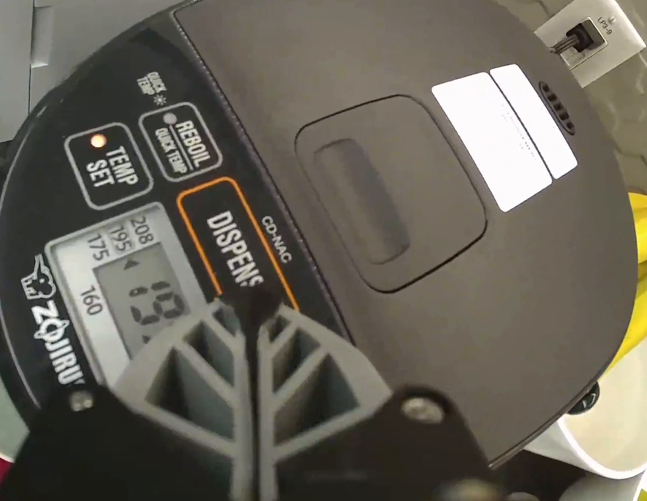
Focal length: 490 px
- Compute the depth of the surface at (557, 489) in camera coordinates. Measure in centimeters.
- The surface at (557, 489) is at a depth of 51.4 cm.
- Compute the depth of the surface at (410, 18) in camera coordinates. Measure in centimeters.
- The surface at (410, 18) is at a depth of 19.4 cm.
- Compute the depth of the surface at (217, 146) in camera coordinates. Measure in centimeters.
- The surface at (217, 146) is at a depth of 13.7 cm.
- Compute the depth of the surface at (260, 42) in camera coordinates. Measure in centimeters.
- The surface at (260, 42) is at a depth of 15.5 cm.
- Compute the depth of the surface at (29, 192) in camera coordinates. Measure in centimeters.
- The surface at (29, 192) is at a depth of 11.3 cm.
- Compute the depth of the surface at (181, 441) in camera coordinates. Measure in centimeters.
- The surface at (181, 441) is at a depth of 6.9 cm.
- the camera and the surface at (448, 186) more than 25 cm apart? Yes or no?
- No.
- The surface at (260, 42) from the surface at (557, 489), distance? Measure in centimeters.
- As the crow flies, the surface at (260, 42) to the surface at (557, 489) is 54.6 cm.
